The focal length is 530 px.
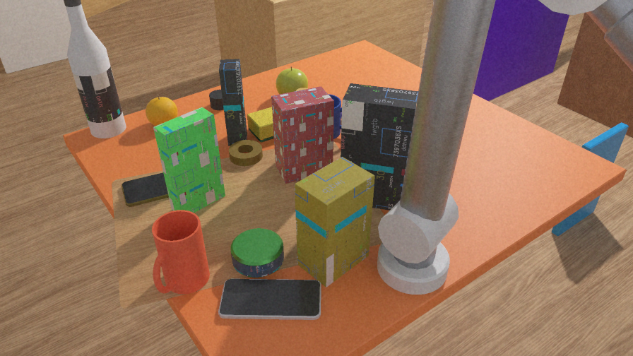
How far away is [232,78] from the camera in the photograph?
1.053 m

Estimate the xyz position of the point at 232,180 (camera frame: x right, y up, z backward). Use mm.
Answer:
(-165, -5, -1051)

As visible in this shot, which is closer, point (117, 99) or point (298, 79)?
point (117, 99)

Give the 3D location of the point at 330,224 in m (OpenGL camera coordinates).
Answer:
(0.020, -0.067, -0.758)

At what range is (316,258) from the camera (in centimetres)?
81.6

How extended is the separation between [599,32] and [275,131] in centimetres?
218.9

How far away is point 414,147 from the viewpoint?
2.292ft

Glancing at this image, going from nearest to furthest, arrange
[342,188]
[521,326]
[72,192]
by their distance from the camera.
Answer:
[342,188] → [521,326] → [72,192]

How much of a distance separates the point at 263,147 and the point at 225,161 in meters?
0.091

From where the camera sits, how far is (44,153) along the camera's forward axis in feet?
8.311

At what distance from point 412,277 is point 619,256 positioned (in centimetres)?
153.9

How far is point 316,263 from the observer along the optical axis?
32.36 inches

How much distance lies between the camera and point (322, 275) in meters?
0.824

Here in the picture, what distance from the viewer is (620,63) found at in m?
2.531

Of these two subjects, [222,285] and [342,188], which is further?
[222,285]

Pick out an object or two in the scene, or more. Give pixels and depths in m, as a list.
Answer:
- phone (270, 299): 0.803 m
- box (233, 99): 1.081 m
- can (257, 252): 0.845 m

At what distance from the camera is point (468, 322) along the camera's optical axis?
5.737ft

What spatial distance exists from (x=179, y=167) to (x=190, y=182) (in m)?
0.042
